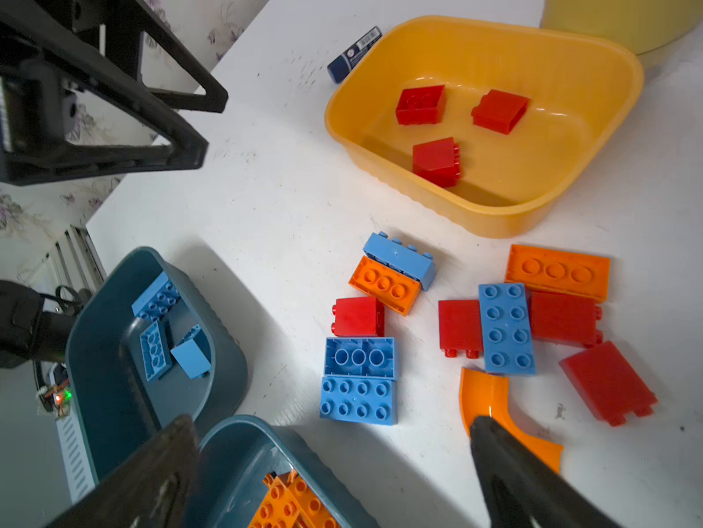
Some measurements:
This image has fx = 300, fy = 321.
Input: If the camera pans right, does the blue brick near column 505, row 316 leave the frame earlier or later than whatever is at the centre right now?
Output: later
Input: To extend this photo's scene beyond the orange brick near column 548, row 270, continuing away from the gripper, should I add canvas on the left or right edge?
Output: right
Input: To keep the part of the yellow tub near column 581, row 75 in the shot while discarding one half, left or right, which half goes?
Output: left
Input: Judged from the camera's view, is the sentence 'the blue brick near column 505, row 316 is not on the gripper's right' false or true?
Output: false
